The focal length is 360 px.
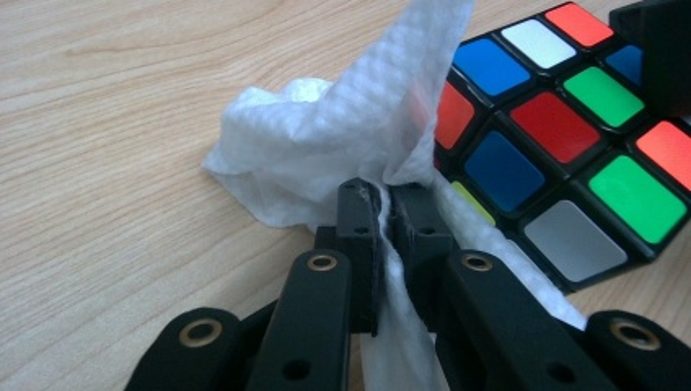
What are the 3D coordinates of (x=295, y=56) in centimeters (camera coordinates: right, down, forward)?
(-2.1, -6.0, 15.0)

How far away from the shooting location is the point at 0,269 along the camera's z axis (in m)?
0.092

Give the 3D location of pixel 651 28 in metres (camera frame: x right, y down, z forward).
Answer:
(0.063, -0.034, 0.072)

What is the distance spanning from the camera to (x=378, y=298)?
7.6 centimetres

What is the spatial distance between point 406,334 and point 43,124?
131mm

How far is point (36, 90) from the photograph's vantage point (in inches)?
4.79

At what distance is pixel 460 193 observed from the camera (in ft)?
0.268

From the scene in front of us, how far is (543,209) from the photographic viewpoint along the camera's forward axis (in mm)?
71

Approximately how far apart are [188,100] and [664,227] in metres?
0.138

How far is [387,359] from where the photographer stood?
75 millimetres

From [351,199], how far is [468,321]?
0.117ft

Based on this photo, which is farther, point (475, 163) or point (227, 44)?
point (227, 44)

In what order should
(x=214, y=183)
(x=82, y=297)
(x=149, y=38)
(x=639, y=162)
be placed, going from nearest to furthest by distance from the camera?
(x=639, y=162)
(x=82, y=297)
(x=214, y=183)
(x=149, y=38)

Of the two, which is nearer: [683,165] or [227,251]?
[683,165]

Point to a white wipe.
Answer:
(343, 139)

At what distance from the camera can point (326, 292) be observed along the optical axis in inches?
2.32

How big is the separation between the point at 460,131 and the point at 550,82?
0.078 feet

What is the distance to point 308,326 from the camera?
2.05 inches
